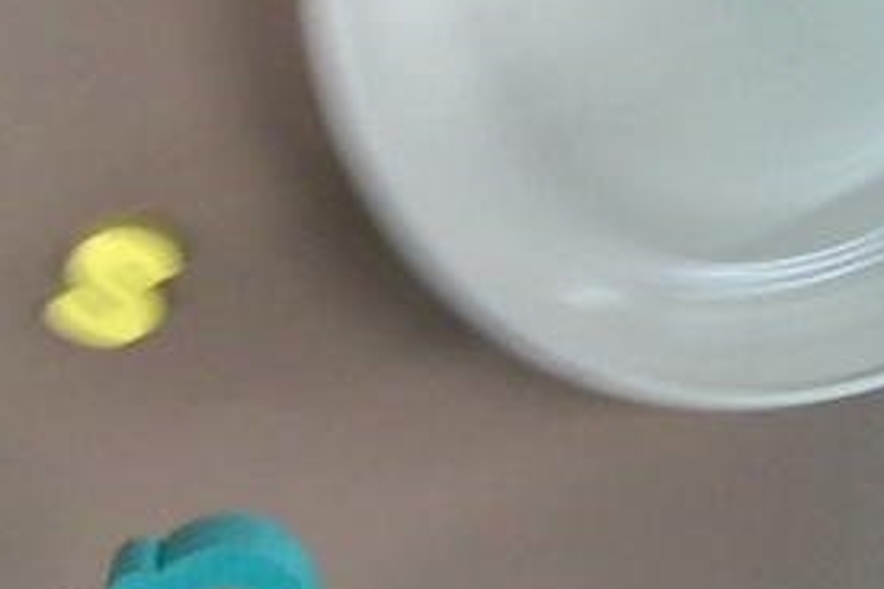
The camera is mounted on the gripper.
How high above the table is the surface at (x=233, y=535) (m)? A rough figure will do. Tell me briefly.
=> Its height is 0.11 metres.
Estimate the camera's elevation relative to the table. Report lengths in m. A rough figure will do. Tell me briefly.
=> The camera is at 0.23 metres.
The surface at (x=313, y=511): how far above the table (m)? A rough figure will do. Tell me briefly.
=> Its height is 0.00 metres.
